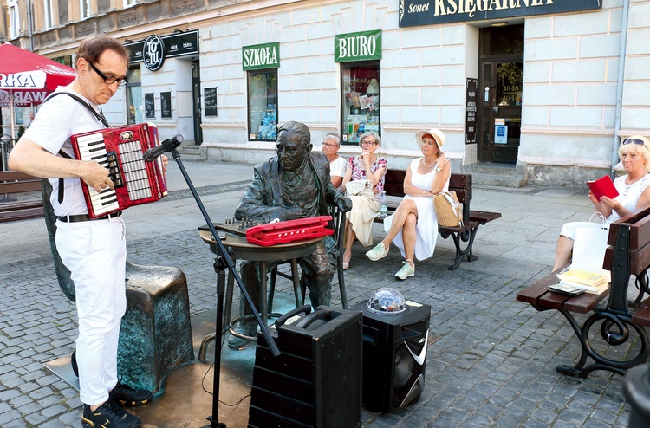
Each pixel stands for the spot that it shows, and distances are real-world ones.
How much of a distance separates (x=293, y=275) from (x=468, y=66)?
9614 millimetres

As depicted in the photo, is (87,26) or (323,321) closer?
(323,321)

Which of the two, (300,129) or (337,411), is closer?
(337,411)

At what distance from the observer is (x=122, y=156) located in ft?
8.96

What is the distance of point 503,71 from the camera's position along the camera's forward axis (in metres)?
12.7

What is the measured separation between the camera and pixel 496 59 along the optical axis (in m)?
12.6

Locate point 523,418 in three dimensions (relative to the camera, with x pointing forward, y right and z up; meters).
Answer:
(3.05, 1.01, -1.04)

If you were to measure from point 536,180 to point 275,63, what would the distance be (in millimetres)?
7561

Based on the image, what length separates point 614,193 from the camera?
4.68m

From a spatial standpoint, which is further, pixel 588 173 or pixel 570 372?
pixel 588 173

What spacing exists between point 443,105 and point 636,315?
31.9 feet

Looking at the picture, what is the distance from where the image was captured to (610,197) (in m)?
4.69

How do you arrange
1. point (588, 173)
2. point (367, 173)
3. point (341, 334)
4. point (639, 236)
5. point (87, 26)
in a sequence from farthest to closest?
1. point (87, 26)
2. point (588, 173)
3. point (367, 173)
4. point (639, 236)
5. point (341, 334)

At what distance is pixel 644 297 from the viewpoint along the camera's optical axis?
16.4 ft

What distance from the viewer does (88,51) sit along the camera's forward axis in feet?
8.80

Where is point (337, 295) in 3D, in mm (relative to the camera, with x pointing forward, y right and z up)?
(5160, 108, -706)

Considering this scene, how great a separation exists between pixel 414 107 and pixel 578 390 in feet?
33.5

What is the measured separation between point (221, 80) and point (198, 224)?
10.1m

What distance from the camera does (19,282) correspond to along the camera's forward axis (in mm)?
5637

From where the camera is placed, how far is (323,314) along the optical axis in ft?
9.20

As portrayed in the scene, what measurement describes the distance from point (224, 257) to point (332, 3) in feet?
41.7

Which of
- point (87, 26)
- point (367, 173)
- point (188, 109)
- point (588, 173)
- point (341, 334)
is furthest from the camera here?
point (87, 26)

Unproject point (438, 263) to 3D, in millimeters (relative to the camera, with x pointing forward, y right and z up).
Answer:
(6160, 1173, -513)
